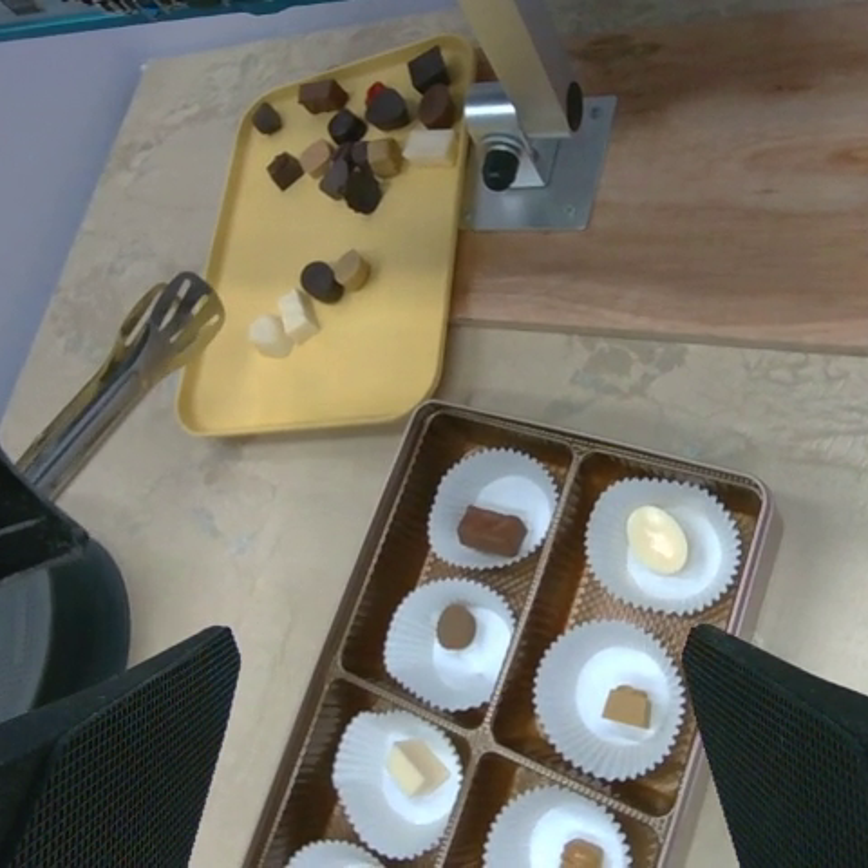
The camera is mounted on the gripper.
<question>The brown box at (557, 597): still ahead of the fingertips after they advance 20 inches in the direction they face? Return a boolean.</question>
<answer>False</answer>
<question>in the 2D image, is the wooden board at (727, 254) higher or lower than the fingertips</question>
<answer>Higher</answer>
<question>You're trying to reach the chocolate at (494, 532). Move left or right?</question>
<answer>Right</answer>
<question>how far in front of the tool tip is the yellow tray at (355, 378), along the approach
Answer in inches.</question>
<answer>13.3 inches</answer>
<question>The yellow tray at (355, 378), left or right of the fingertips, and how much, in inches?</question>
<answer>Left 2.9 inches</answer>
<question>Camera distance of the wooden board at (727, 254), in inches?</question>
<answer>17.6 inches</answer>
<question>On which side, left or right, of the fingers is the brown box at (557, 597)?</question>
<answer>Right</answer>
